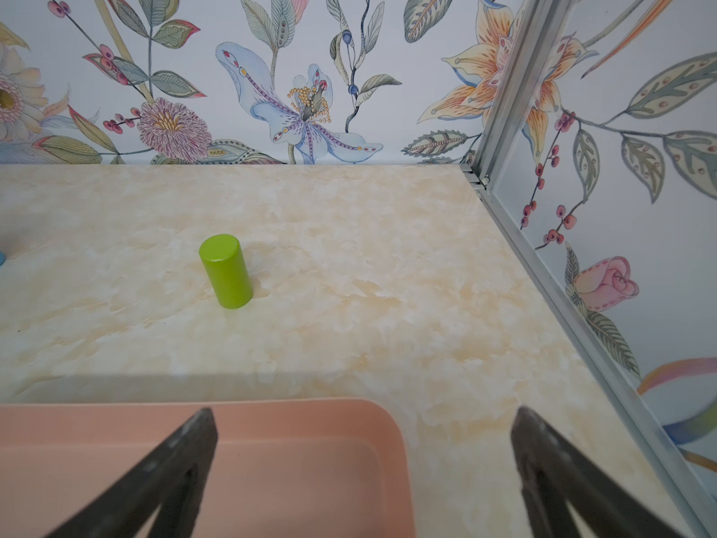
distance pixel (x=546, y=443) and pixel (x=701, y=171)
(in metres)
0.281 m
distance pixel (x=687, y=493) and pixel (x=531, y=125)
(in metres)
0.387 m
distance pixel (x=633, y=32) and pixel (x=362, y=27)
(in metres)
0.274 m
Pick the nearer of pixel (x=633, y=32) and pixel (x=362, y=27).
Pixel (x=633, y=32)
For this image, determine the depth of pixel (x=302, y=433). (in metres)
0.203 m
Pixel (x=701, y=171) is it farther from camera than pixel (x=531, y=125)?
No
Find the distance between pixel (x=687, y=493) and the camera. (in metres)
0.233 m
